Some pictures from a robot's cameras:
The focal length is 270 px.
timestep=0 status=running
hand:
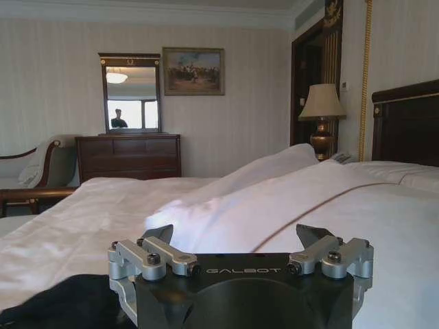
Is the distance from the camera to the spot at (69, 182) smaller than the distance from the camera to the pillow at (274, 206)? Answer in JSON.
{"result": false}

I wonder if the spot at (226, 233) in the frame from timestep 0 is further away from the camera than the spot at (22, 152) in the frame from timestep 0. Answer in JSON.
{"result": false}

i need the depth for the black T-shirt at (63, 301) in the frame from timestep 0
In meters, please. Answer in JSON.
{"result_m": 0.36}

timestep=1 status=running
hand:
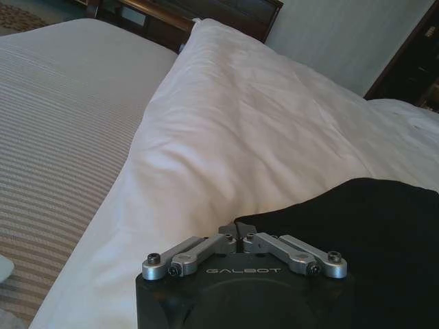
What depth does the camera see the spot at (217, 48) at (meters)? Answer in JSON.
{"result_m": 0.82}

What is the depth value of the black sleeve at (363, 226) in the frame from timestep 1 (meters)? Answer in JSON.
{"result_m": 0.28}

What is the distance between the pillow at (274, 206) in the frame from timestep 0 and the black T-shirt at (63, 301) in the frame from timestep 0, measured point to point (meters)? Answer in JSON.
{"result_m": 0.31}

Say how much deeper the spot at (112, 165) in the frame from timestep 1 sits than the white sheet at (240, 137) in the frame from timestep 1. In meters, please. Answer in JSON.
{"result_m": 0.13}

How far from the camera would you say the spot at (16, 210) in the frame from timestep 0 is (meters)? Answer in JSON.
{"result_m": 2.74}

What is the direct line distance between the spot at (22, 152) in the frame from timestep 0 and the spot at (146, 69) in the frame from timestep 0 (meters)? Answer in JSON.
{"result_m": 1.85}

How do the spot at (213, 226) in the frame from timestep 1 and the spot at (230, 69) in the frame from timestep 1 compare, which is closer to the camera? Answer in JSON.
{"result": "spot at (213, 226) in the frame from timestep 1"}

